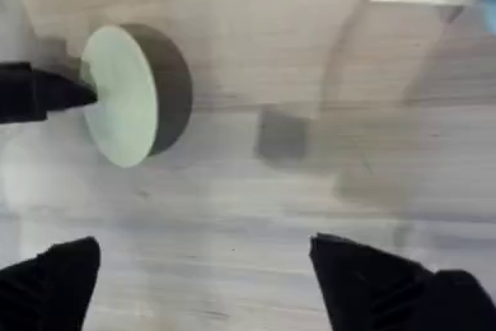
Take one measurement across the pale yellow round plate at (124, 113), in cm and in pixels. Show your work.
Real size ≈ 11.6 cm
Opposite edges: (116, 26), (125, 167)
Apparent size = √((125 - 116)² + (167 - 26)²) = 141 px
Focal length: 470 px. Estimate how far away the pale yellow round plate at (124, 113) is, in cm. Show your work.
Depth = focal length · real size / apparent size = 470 · 11.6 / 141 = 38.7 cm
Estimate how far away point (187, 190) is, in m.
0.426
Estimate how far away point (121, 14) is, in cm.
39.0
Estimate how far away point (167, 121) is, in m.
0.409
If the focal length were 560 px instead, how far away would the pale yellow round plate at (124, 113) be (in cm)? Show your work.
Depth = focal length · real size / apparent size = 560 · 11.6 / 141 = 46.1 cm
